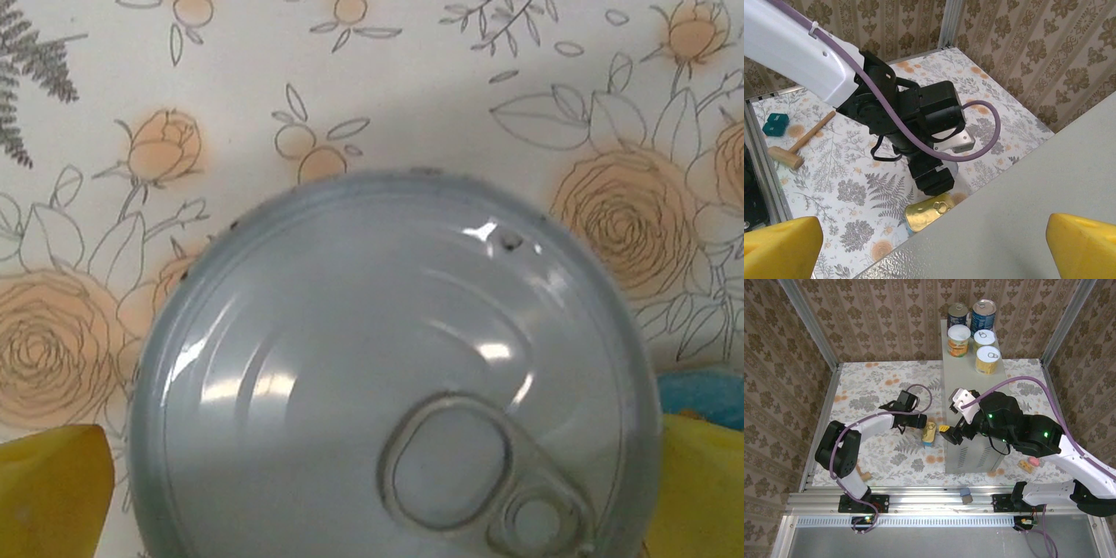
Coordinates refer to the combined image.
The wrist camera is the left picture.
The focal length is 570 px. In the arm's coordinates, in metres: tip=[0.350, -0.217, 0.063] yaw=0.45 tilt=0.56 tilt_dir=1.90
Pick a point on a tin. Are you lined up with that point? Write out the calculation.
Tin: pixel (396, 385)
Where the gripper would land: (368, 448)
Error right in the picture ≈ 0.003 m
Error up in the picture ≈ 0.013 m
Picture right, in the arm's axes = (cos(yaw), sin(yaw)) = (cos(0.45), sin(0.45)) = (0.900, 0.435)
Picture up, in the arm's axes = (-sin(yaw), cos(yaw)) = (-0.435, 0.900)
Move = error right * picture right + error up * picture up = 0.003 * (0.900, 0.435) + 0.013 * (-0.435, 0.900) = (-0.003, 0.013) m
Goal = tip + move = (0.350, -0.217) + (-0.003, 0.013) = (0.347, -0.204) m
Length of the move = sqrt((-0.003)^2 + 0.013^2) = 0.013 m
Lined up (within 0.02 m)? 0.013 < 0.02, so yes
